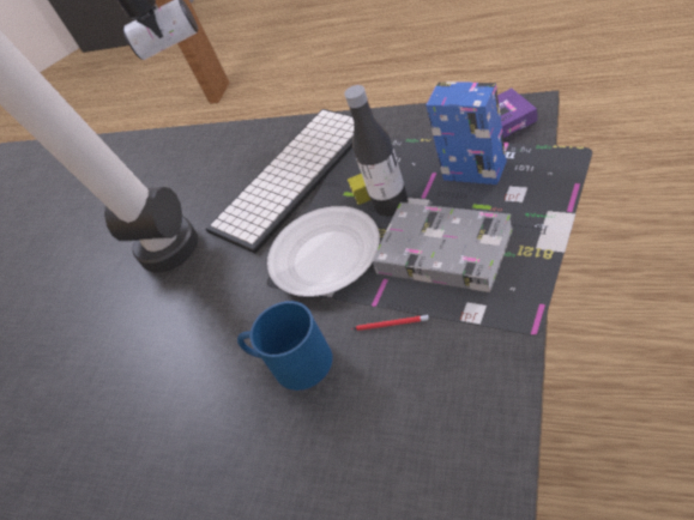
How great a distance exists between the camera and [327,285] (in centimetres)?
100.9

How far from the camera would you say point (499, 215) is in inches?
38.35

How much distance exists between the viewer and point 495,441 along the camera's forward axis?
30.87 inches

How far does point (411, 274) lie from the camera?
3.196 ft

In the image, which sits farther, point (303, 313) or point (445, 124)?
point (445, 124)

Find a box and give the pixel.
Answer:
[468, 131]

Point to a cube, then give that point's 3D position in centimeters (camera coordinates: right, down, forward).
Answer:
(358, 189), at (2.0, -11.9, 110.0)

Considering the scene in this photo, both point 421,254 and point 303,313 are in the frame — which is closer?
point 303,313

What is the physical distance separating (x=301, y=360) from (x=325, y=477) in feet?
0.503

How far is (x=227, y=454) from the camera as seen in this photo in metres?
0.878

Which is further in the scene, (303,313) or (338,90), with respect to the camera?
(338,90)

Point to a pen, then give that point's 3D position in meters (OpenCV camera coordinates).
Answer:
(391, 322), at (0.064, 0.091, 0.935)

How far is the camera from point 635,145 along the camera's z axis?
84.35 inches

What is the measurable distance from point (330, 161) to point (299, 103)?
175.4cm

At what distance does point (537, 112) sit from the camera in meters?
1.150

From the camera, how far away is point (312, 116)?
1339 millimetres

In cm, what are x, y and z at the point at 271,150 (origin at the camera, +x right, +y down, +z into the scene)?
(-15.2, -22.0, 130.4)

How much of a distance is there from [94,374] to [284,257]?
1.187 ft

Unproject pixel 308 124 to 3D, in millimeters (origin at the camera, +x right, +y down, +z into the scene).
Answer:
(-77, -273, 1302)

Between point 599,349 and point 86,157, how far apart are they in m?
1.349

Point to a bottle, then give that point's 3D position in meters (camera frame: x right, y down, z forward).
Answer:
[375,156], at (0.044, -0.158, 0.989)
